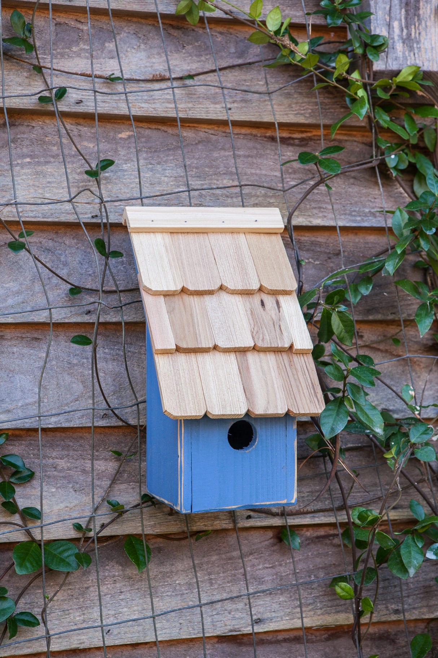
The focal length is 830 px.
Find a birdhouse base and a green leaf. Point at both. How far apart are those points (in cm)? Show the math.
Birdhouse base: at (217, 459), depth ≈ 86.0 cm
Green leaf: at (333, 417), depth ≈ 94.3 cm
Offset in the image plane ≈ 13.6 cm
Depth offset = 94.3 - 86.0 = 8.3 cm
Straight-line distance = √(offset in the image plane² + depth offset²) = √(13.6² + 8.3²) = 15.9 cm
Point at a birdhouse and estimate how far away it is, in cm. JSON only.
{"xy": [220, 356], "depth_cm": 85.9}
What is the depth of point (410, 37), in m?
1.063
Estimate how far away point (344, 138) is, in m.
1.111
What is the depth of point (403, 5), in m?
1.064
